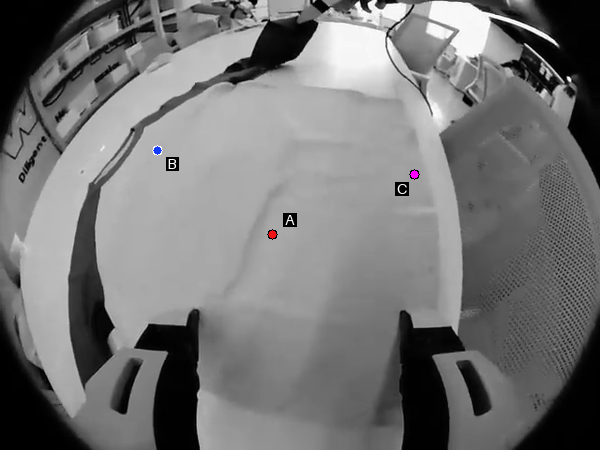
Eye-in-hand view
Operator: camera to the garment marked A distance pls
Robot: The distance between the camera and the garment marked A comes out to 0.138 m.
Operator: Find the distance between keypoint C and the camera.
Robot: From the viewpoint of this photo, keypoint C is 0.168 m away.
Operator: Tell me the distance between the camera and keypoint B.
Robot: From the look of it, keypoint B is 0.182 m from the camera.
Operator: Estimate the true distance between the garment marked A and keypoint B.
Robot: As the crow flies, the garment marked A to keypoint B is 0.191 m.
